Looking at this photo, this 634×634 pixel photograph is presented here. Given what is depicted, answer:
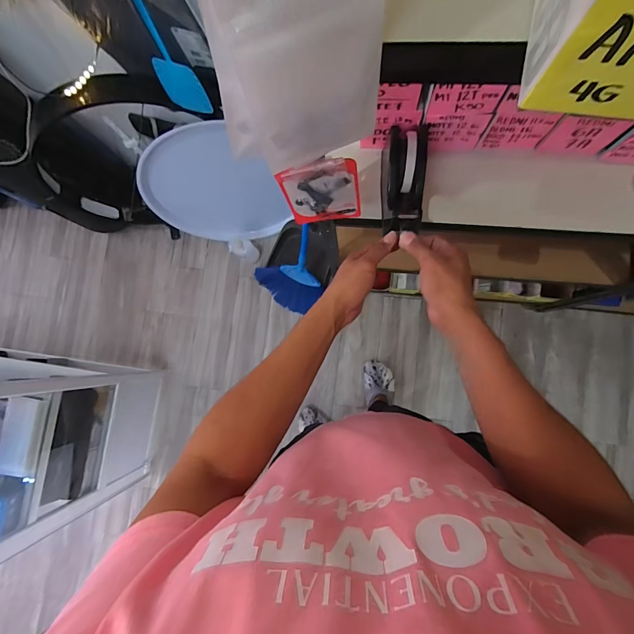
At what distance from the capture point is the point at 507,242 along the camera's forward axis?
2.912ft

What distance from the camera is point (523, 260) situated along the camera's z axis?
0.908 metres

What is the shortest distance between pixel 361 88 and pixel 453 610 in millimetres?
337

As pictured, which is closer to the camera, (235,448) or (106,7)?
(235,448)

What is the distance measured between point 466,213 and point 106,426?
1207 mm

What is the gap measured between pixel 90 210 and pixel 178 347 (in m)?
0.600

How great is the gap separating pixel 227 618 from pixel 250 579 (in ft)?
0.059

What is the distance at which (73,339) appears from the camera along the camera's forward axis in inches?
60.27

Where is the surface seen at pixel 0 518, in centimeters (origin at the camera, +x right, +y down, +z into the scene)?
(-76.1, 48.5, 84.4)

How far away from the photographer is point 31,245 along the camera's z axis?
1584mm

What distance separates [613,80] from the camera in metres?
0.206

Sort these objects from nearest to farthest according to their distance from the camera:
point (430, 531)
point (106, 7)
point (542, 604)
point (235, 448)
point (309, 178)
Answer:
point (542, 604) → point (430, 531) → point (235, 448) → point (309, 178) → point (106, 7)

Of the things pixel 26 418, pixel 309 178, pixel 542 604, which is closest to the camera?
pixel 542 604

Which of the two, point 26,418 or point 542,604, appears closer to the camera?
point 542,604

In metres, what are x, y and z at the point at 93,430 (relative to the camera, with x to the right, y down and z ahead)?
(-0.703, 0.357, 1.104)

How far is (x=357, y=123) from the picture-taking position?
312 millimetres

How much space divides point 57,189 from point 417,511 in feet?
4.391

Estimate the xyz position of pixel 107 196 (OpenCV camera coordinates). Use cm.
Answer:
(-75.6, -43.4, 126.6)

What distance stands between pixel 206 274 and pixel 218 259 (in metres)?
0.084

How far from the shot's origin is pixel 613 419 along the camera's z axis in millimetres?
1309

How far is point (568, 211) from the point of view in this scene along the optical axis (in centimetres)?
61.7

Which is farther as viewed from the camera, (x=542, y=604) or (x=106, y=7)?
(x=106, y=7)

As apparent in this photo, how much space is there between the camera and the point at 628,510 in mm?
311
